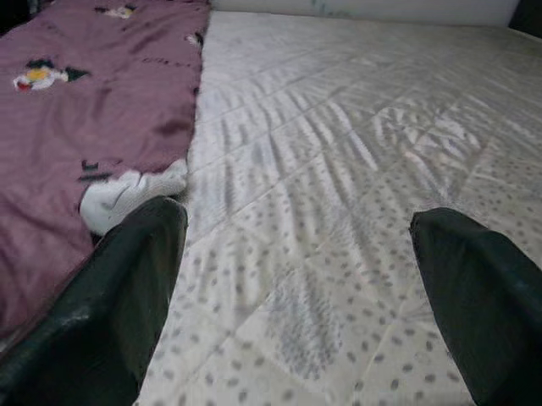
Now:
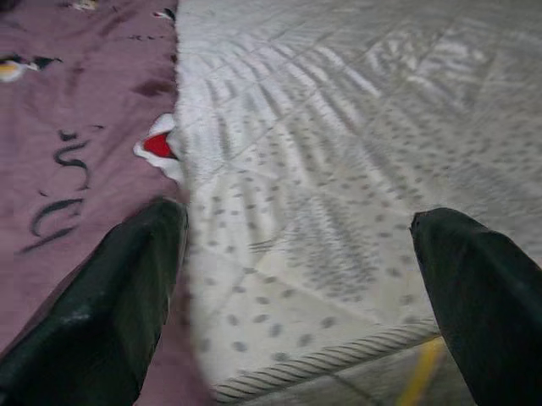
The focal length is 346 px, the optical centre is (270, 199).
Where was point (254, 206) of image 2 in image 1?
[244, 268]
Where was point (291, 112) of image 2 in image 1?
[293, 173]
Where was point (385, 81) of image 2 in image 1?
[384, 154]
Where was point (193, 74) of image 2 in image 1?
[211, 111]
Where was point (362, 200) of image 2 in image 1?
[338, 279]
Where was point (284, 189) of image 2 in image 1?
[273, 255]
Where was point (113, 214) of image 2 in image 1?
hidden
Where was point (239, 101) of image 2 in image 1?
[248, 150]
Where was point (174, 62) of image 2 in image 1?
[195, 95]
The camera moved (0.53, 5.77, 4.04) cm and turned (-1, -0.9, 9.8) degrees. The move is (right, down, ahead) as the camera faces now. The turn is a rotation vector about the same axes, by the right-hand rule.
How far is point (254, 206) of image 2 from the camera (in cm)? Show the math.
Match in image 1: (244, 268)
Lens distortion: small
Corrected for the turn = (244, 268) rotated by (1, 0.9, -9.8) degrees = (261, 265)
Parallax in y = 265 - 206 = 59 px
Pixels from centre = 265 - 199 = 66 px
Depth = (focal length * move down - pixels from centre * move ahead) / parallax = (346 * 5.77 - 66 * 4.04) / 59 = (1996.42 - 266.64) / 59 = 1729.78 / 59 = 29.3 cm
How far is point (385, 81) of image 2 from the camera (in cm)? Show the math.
Match in image 1: (384, 154)
Lens distortion: small
Corrected for the turn = (384, 154) rotated by (1, 0.9, -9.8) degrees = (380, 128)
Parallax in y = 128 - 81 = 47 px
Pixels from centre = 128 - 199 = -71 px
Depth = (focal length * move down - pixels from centre * move ahead) / parallax = (346 * 5.77 - (-71) * 4.04) / 47 = (1996.42 - (-286.84)) / 47 = 2283.26 / 47 = 48.6 cm
